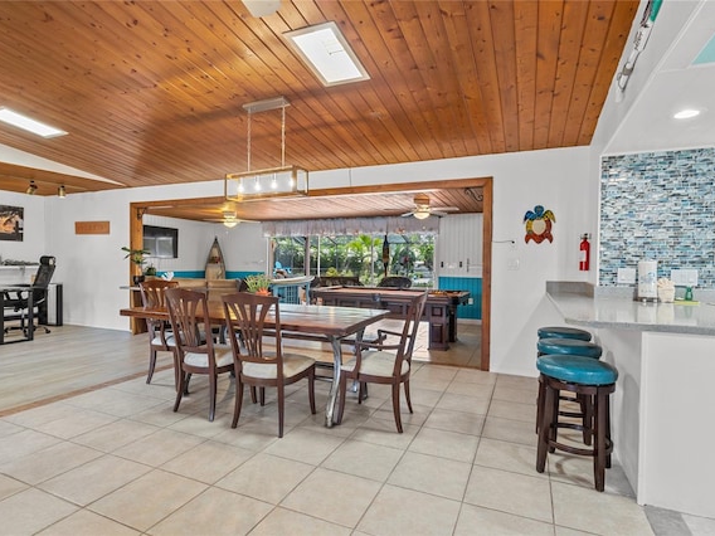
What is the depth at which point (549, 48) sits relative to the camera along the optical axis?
97.0 inches

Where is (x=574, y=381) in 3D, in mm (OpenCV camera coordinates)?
(1142, 599, 2047)

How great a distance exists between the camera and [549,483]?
6.93ft

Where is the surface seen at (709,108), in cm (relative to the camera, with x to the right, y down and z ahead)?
(207, -94, 229)

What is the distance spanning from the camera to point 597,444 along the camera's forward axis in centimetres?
205

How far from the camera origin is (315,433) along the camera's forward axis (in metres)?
2.70

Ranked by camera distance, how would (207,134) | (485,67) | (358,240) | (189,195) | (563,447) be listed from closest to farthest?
(563,447), (485,67), (207,134), (189,195), (358,240)

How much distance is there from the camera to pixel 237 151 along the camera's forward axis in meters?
4.61

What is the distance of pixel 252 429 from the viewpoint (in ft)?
8.99

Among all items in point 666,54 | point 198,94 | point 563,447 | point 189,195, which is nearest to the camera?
point 666,54

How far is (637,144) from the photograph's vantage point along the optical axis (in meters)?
2.95

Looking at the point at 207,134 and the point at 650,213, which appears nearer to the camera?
the point at 650,213

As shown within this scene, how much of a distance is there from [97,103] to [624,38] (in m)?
4.15

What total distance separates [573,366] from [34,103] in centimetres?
490

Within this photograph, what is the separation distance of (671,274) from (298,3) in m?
3.33

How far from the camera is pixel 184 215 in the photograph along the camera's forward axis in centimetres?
917

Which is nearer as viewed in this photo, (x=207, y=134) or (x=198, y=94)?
(x=198, y=94)

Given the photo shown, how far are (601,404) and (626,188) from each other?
2.07 m

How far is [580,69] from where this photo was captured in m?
2.69

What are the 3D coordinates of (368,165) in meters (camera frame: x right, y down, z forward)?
(0.13, -1.30, 4.93)

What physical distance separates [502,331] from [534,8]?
3.12 m

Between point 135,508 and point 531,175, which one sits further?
point 531,175

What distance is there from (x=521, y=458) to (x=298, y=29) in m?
2.94
